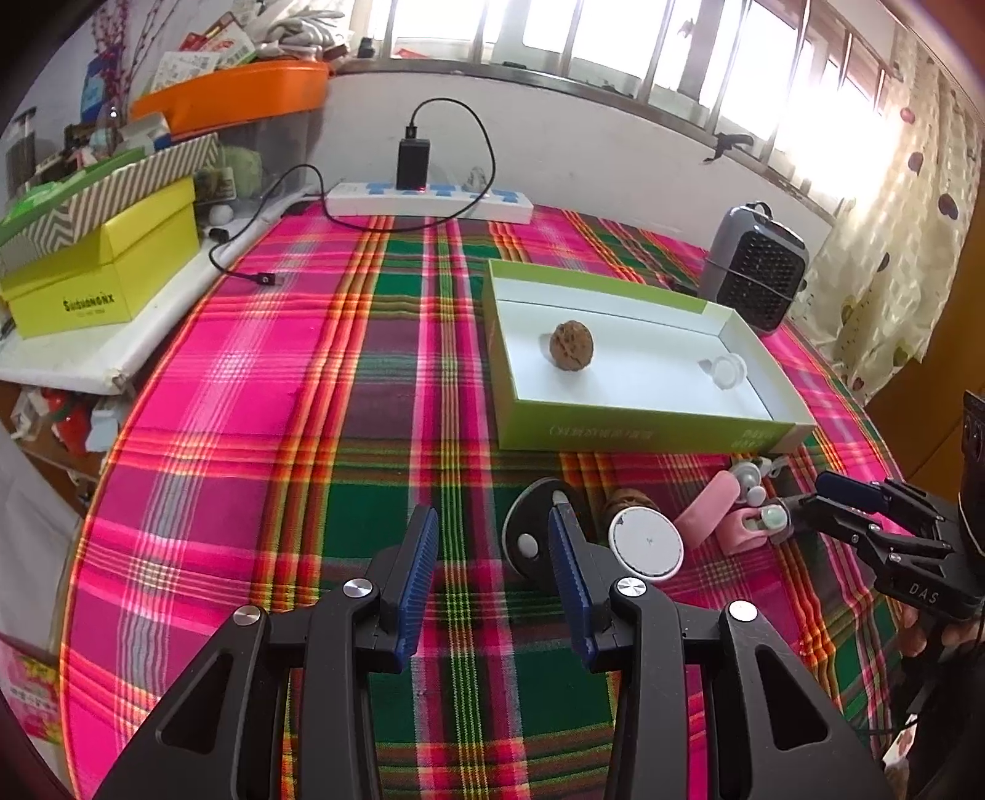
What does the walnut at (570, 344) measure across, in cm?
approximately 3 centimeters
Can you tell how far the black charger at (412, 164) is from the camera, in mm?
approximately 369 millimeters
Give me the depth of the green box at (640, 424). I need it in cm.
approximately 18 centimeters
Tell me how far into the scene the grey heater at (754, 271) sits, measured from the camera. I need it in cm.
approximately 30 centimeters
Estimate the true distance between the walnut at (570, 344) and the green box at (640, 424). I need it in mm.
approximately 70 millimeters
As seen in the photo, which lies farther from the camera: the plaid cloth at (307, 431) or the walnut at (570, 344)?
the walnut
